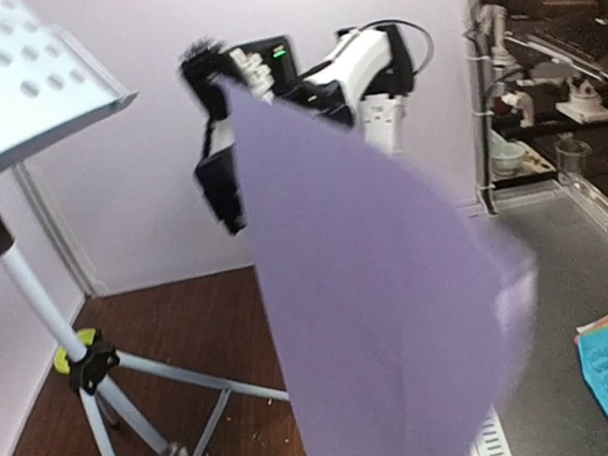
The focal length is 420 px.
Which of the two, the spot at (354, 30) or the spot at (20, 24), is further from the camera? the spot at (354, 30)
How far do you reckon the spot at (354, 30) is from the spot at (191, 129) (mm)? ~410 millimeters
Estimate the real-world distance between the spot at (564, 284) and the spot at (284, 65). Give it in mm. ~591 millimeters
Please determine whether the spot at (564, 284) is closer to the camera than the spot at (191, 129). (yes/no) yes
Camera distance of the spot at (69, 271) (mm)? ~968 millimeters
